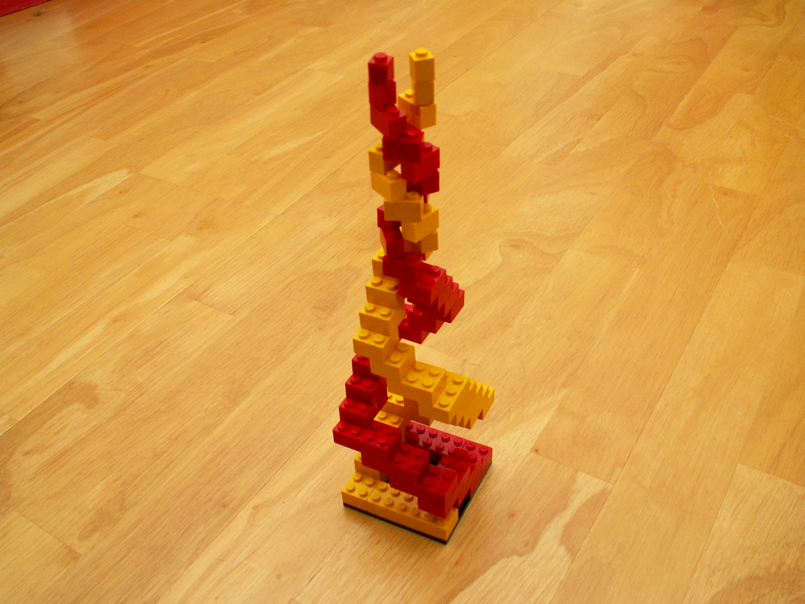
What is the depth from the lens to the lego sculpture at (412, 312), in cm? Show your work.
Opposite edges: (427, 51), (403, 526)
Actual size across the view: about 22.8 cm
Size in the image = sqrt((427 - 403)^2 + (526 - 51)^2) = 476 px
Focal length: about 810 px
Depth = focal length * actual size / size in the image = 810 * 22.8 / 476 = 38.8 cm
